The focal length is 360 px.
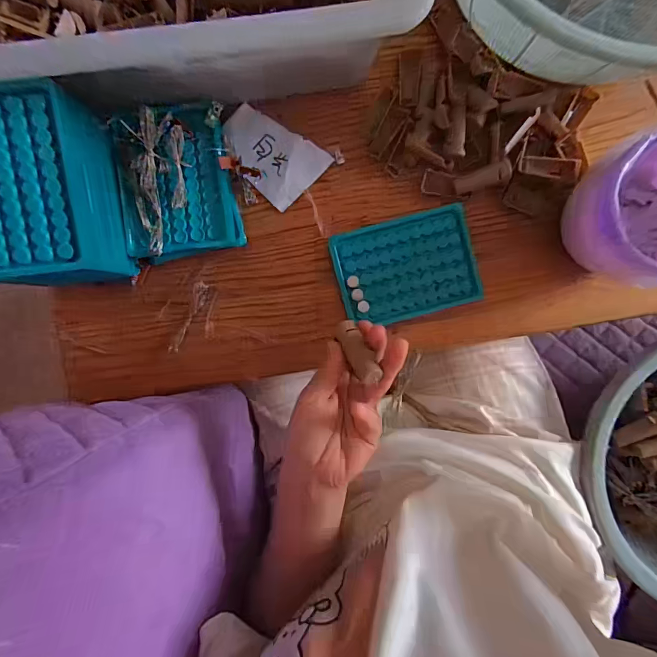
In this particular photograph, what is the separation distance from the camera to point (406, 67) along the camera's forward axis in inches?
13.29

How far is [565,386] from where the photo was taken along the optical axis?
453 millimetres

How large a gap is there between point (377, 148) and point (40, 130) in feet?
0.871

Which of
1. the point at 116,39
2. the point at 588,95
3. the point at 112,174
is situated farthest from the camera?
the point at 588,95

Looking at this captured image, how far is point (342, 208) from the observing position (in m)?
0.351

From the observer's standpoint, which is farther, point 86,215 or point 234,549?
point 234,549

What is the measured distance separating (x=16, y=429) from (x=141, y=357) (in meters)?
0.108

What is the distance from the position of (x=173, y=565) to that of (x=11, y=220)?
0.871ft

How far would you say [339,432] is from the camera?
0.878ft

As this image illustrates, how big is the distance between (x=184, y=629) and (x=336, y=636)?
10.4 centimetres

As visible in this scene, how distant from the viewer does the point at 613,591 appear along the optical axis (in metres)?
0.323

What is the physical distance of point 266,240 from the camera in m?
0.353

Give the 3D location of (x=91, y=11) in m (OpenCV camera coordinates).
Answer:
(-0.181, -0.242, 0.277)

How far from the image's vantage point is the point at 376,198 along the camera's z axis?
35.0 centimetres

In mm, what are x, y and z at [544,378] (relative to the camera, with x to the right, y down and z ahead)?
(236, 54, 397)

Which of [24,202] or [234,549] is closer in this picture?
[24,202]

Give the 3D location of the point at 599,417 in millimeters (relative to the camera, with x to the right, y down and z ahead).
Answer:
(264, 86, 353)

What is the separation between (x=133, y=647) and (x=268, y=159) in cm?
37.5

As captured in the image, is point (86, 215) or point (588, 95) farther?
point (588, 95)

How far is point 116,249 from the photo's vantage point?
11.99 inches

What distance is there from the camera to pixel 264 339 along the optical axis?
35.7 centimetres

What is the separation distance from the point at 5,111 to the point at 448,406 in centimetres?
43.7

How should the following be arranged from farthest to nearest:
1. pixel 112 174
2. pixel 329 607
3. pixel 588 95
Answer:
1. pixel 588 95
2. pixel 112 174
3. pixel 329 607
